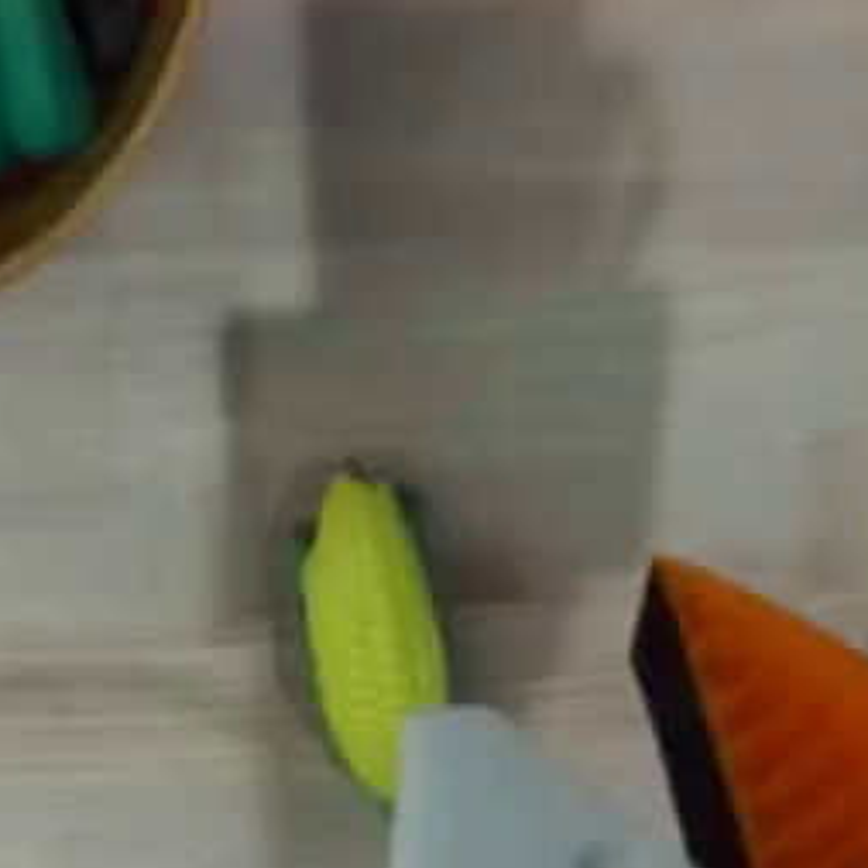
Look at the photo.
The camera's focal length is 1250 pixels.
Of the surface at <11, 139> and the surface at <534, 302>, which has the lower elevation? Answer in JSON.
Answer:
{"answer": "surface at <534, 302>"}
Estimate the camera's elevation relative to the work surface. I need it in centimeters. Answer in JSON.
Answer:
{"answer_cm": 31.4}
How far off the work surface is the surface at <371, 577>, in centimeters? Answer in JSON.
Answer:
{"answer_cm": 2.8}
